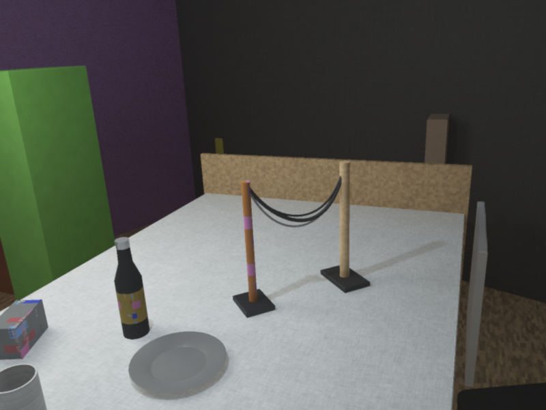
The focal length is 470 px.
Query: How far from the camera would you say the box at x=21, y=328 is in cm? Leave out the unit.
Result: 100.6
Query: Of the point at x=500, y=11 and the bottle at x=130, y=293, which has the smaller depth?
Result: bottle at x=130, y=293
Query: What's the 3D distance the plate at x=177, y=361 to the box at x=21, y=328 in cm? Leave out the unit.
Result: 35.1
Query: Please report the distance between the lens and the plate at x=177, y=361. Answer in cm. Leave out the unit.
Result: 96.7
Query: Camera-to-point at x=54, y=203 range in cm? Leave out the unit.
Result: 200.2
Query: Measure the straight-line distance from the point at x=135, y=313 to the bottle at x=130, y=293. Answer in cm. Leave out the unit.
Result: 5.0
